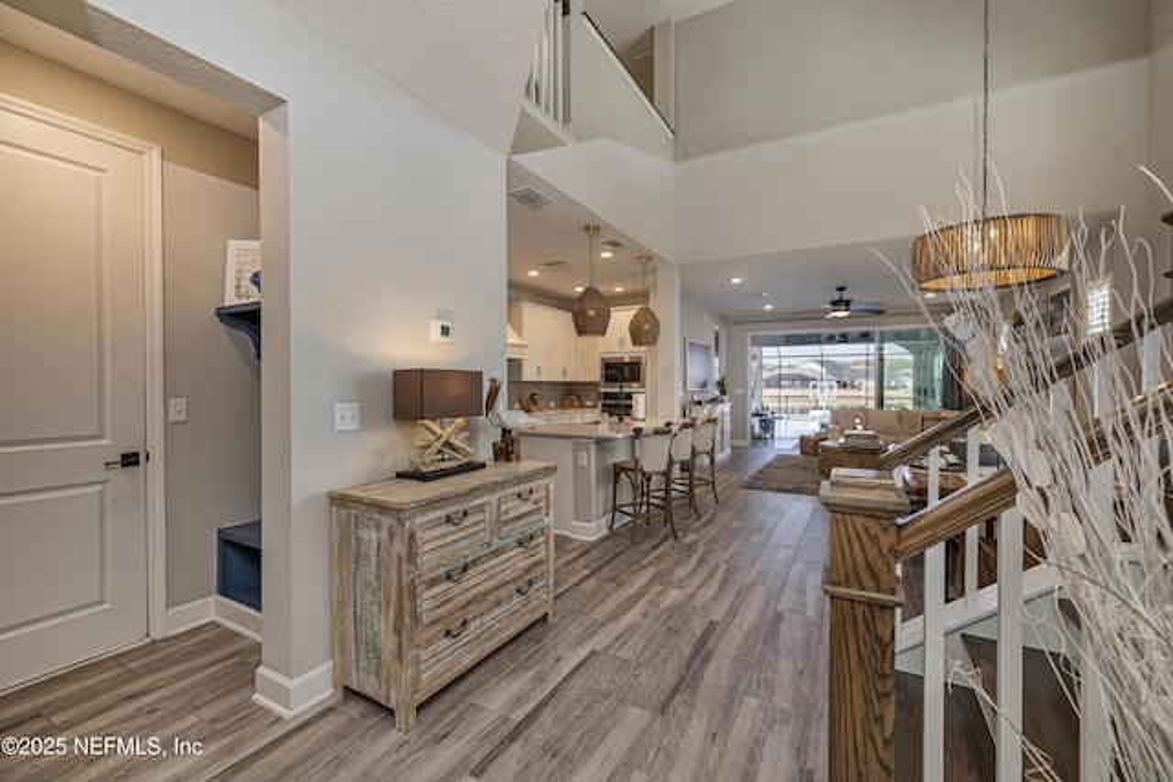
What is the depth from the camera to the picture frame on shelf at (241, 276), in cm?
276.4
